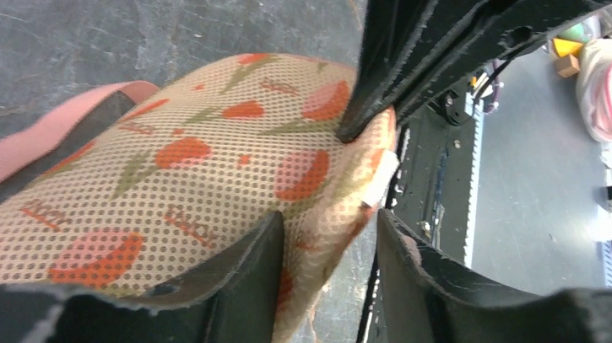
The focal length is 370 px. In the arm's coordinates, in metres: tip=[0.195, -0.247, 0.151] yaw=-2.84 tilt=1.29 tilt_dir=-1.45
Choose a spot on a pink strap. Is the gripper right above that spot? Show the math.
Pink strap: at (20, 149)
Where the gripper would land: (328, 217)
Gap right in the image: about -0.130 m
Gap up in the image: about 0.054 m
Image right, in the arm's axes = (cos(yaw), sin(yaw)) = (cos(-2.84), sin(-2.84)) = (-0.955, -0.297)
Image up, in the arm's axes = (-sin(yaw), cos(yaw)) = (0.297, -0.955)
Move = gap right * image right + gap up * image up = -0.130 * (-0.955, -0.297) + 0.054 * (0.297, -0.955) = (0.140, -0.013) m
New position = tip + move = (0.195, -0.247) + (0.140, -0.013) = (0.335, -0.260) m
Length of the move = sqrt(0.140^2 + (-0.013)^2) = 0.141 m
Lined up (within 0.02 m)? 0.141 >= 0.02, so no
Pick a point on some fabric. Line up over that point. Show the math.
Fabric: at (224, 153)
Where the gripper would land: (328, 217)
Gap right in the image: about -0.037 m
Gap up in the image: about 0.032 m
Image right, in the arm's axes = (cos(yaw), sin(yaw)) = (cos(-2.84), sin(-2.84)) = (-0.955, -0.297)
Image up, in the arm's axes = (-sin(yaw), cos(yaw)) = (0.297, -0.955)
Move = gap right * image right + gap up * image up = -0.037 * (-0.955, -0.297) + 0.032 * (0.297, -0.955) = (0.045, -0.020) m
New position = tip + move = (0.195, -0.247) + (0.045, -0.020) = (0.240, -0.267) m
Length of the move = sqrt(0.045^2 + (-0.020)^2) = 0.049 m
Lined up before moving (within 0.02 m)? 0.049 >= 0.02, so no
